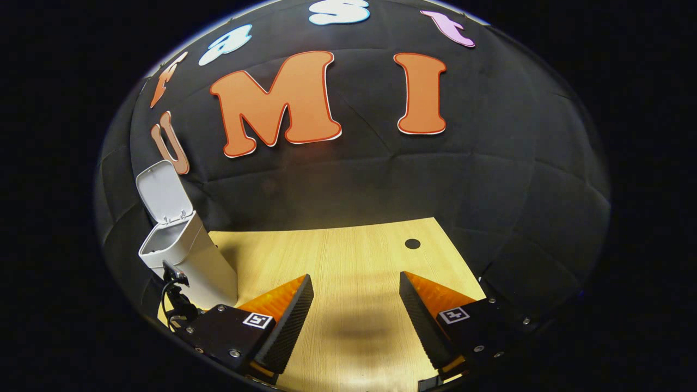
Q: Give me the range from the camera to the surface at (417,83). No need to be exact. Reply in plain English.
A: Seen from the camera, the surface at (417,83) lies at a depth of 341 mm.
Q: Please report the distance between the lens and the surface at (266,150). No need to be exact. Reply in plain English.
A: From the lens, the surface at (266,150) is about 437 mm away.
Q: What is the depth separation between the surface at (441,183) and the surface at (378,219), the farther of the two? No need to be exact. Reply in plain English.
A: How much farther the surface at (378,219) is than the surface at (441,183) from the camera: 93 mm.
Q: Less than 1000 mm between the lens and the surface at (225,171)?
A: Yes
Q: How much distance separates the camera from the surface at (341,266)? No need to be exact. Reply in plain English.
A: In this image, the depth of the surface at (341,266) is roughly 488 mm.
Q: Quick one: depth of the surface at (334,79)? No need to be exact. Reply in plain English.
A: The surface at (334,79) sits 333 mm from the camera.
